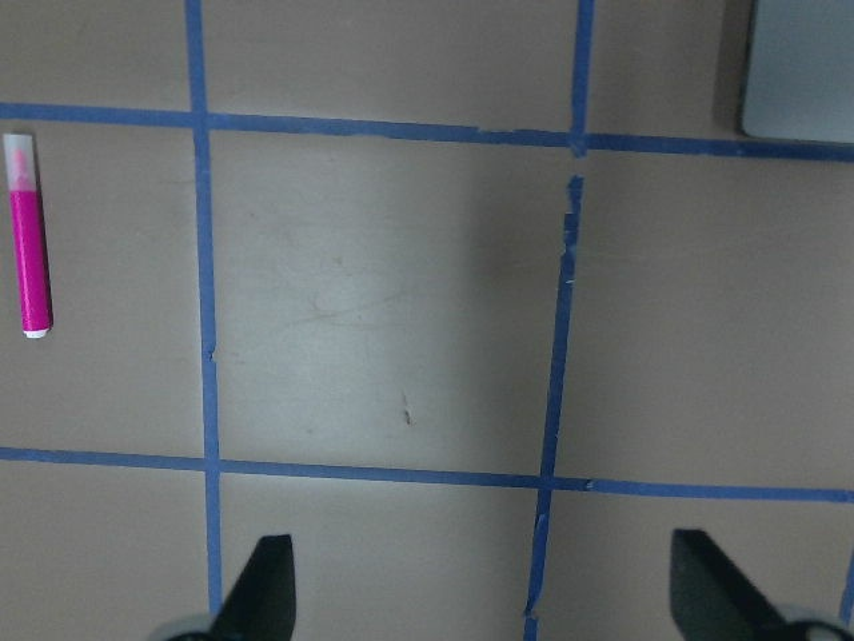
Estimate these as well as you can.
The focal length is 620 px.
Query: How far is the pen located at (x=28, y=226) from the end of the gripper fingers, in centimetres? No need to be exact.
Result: around 38 cm
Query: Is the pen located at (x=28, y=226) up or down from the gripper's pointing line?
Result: up
